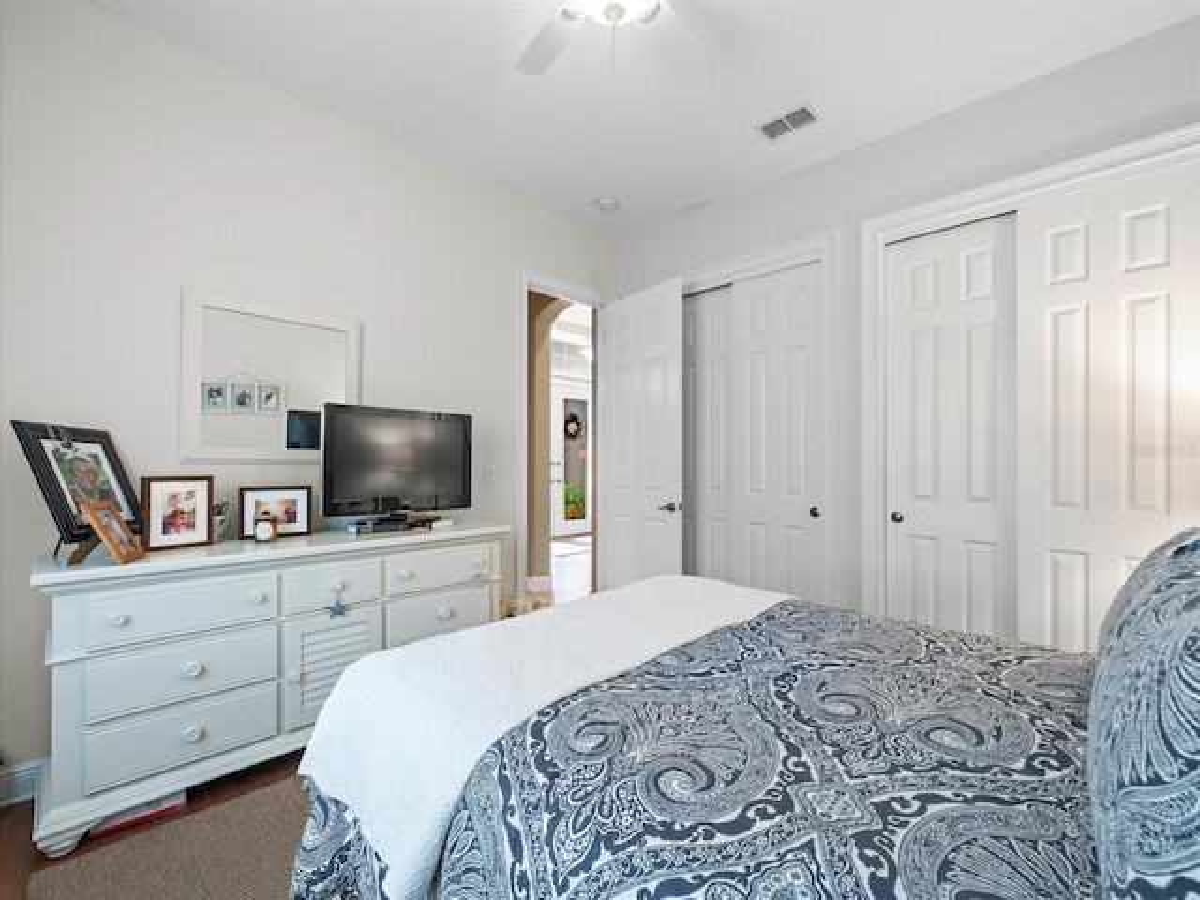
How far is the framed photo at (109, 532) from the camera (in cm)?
177.4
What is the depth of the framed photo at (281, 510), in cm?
241.6
